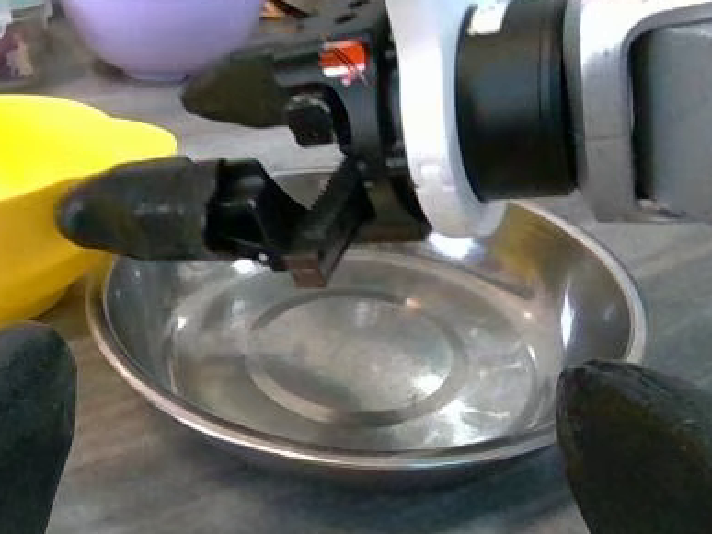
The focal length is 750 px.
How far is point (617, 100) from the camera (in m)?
0.140
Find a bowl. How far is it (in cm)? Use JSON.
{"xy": [403, 374], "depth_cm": 23.1}
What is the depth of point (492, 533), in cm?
18.3
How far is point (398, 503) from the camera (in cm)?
19.0
